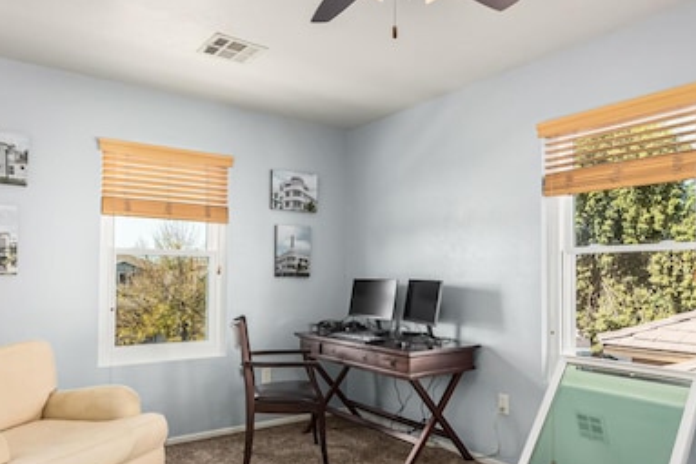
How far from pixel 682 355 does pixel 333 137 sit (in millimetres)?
3209

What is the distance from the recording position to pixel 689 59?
8.95ft

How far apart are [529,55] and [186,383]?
125 inches

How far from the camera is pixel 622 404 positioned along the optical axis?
2774mm

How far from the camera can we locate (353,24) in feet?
9.87

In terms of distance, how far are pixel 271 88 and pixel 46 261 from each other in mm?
1858

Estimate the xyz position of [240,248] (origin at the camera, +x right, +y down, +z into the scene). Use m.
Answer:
(-0.83, 0.13, 4.38)

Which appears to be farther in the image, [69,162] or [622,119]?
[69,162]

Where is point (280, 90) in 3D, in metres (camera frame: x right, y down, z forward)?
(-0.47, -0.99, 4.03)

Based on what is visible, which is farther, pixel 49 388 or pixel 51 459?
pixel 49 388

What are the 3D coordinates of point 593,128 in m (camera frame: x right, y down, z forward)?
(1.36, -0.57, 3.15)

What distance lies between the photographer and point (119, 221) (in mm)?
3934

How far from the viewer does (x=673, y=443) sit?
252cm

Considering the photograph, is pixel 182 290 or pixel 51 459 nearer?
pixel 51 459

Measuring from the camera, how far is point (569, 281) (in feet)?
10.8

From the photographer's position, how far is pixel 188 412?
13.2 ft

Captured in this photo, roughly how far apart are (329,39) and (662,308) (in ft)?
7.48

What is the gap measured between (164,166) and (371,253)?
1.75m

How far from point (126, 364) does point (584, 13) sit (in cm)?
347

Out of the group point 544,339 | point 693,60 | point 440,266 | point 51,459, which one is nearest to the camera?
point 51,459

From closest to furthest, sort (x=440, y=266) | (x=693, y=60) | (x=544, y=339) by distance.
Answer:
(x=693, y=60) → (x=544, y=339) → (x=440, y=266)

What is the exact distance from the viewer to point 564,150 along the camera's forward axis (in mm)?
3307

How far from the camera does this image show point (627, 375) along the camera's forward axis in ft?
9.31
